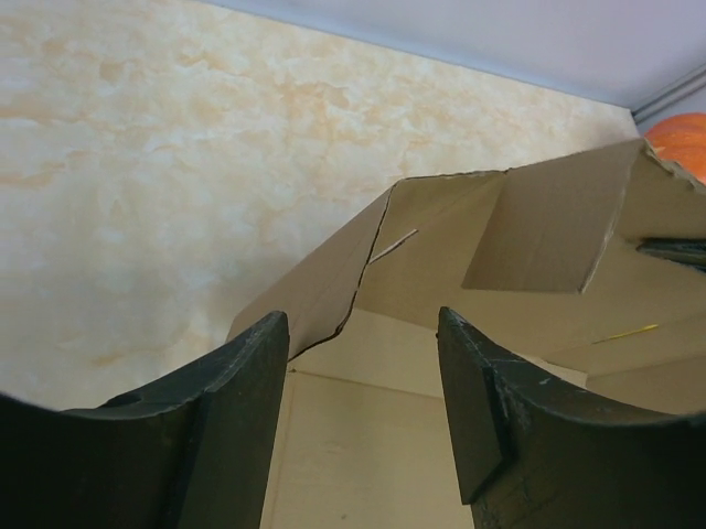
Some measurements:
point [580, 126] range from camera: 678 mm
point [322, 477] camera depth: 318 mm
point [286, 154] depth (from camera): 387 mm
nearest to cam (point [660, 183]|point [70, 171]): point [660, 183]
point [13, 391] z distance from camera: 246 mm
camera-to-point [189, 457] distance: 67 mm
